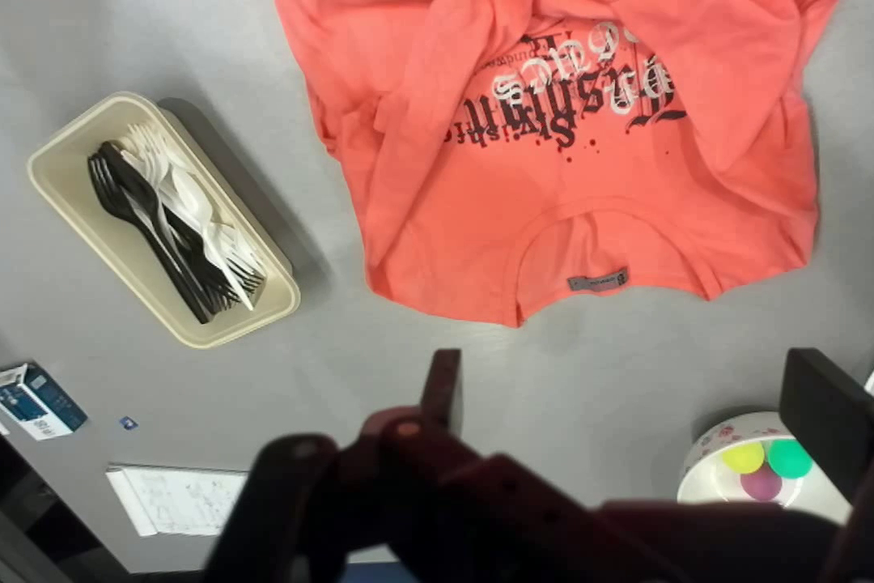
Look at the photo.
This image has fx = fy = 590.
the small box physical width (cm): 10
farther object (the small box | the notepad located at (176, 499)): notepad
